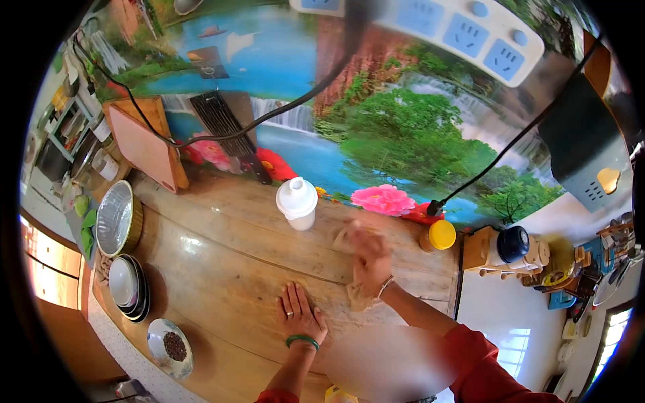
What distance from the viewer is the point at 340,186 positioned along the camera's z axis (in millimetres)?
480

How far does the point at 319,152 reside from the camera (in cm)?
37.7

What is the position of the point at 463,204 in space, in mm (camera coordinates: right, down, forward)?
(291, 10, 406)

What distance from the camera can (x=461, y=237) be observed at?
54.8 cm

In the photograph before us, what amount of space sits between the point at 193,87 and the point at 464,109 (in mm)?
440

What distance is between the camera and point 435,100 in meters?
0.21

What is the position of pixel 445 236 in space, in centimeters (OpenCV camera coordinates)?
(26.4, 8.6, 44.3)

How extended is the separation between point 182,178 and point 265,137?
311 millimetres

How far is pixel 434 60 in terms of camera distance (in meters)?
0.17

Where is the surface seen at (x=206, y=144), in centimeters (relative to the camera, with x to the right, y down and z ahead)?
(-34.1, -14.9, 45.2)

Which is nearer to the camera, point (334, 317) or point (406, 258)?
point (334, 317)

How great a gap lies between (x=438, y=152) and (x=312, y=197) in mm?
249

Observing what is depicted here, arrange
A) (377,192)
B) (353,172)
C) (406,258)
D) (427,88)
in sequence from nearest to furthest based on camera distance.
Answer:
(427,88)
(353,172)
(377,192)
(406,258)

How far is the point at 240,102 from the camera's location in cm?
27.9

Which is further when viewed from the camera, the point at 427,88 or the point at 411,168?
the point at 411,168

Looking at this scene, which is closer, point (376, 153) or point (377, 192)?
point (376, 153)

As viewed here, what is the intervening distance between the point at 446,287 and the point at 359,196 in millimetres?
362

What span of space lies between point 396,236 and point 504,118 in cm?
41.1

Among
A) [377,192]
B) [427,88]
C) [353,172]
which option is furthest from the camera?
[377,192]

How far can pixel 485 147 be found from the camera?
24.4 cm

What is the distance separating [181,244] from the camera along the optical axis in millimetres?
479

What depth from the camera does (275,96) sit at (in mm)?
272

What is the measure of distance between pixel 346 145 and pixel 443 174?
184 mm
